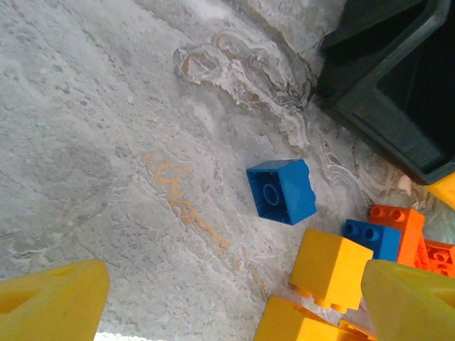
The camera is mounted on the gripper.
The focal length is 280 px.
Which side should I shove the yellow lego at (330, 268) from, left or right, so it slides out of the frame across the closer side edge?
Left
Moving your eyes upward from the bottom of the picture, which do you hit first: the lone blue lego at (281, 190) or the yellow lego at (330, 268)?
The yellow lego
Were the yellow lego at (330, 268) dragged directly away from the gripper, would it drift left or right in this view?
Right
